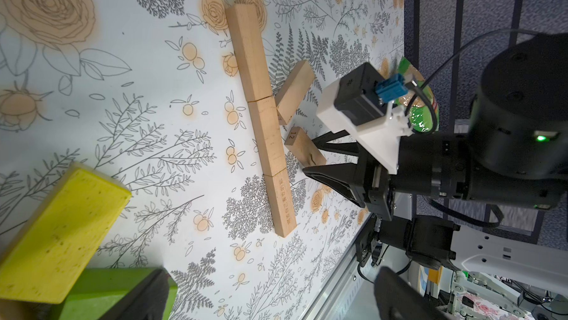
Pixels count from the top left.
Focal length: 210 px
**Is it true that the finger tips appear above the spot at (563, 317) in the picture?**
Yes

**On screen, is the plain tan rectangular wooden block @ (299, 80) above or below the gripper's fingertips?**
Above

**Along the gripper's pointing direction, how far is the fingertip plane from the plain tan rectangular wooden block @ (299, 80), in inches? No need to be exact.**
8 in

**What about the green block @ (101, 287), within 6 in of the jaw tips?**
Yes

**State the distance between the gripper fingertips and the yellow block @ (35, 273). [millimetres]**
108 mm

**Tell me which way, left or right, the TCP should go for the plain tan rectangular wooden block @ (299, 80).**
Right

